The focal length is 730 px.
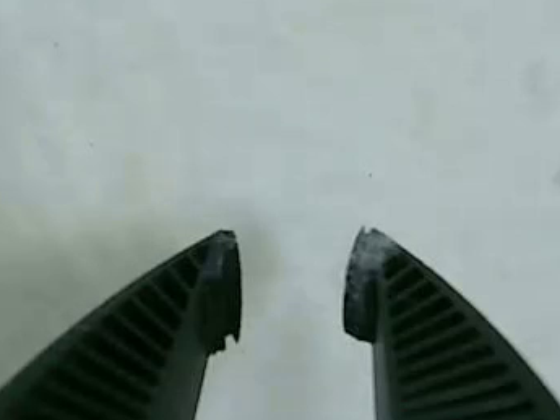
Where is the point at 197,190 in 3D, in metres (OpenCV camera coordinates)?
(-0.017, -0.004, 0.148)

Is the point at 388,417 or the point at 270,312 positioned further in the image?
the point at 270,312

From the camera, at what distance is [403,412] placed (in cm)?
9.8

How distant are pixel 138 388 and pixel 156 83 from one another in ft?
0.235

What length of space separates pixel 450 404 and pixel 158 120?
80 mm

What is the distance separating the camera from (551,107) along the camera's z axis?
0.559 ft

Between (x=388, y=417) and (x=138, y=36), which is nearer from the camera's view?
(x=388, y=417)

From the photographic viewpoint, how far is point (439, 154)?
16.3cm

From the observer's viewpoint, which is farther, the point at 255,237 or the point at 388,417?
the point at 255,237

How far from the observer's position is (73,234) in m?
0.141

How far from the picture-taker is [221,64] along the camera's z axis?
150mm

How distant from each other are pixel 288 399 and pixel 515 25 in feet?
0.325

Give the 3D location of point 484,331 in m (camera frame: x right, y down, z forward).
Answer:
(0.030, 0.018, 0.108)

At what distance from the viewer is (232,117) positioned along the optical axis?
150 mm

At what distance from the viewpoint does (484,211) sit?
0.166m

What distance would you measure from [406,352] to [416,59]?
78mm

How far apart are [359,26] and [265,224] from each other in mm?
48

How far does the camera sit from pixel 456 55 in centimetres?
16.4

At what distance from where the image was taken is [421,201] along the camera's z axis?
161mm

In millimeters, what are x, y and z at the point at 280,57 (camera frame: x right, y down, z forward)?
(0, -32, 153)

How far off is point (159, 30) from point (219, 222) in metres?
0.041
